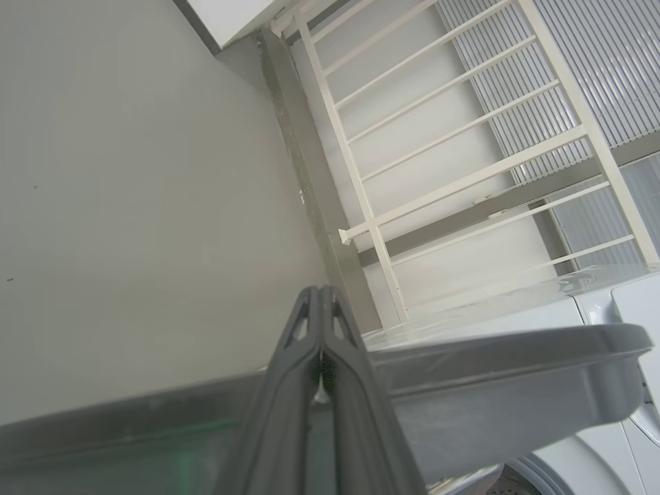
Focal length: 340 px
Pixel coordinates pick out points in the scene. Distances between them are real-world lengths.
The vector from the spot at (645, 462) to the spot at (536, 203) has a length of 1.0 m.
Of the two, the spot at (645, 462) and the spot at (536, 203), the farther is the spot at (536, 203).
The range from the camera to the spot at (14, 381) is 0.4 m.
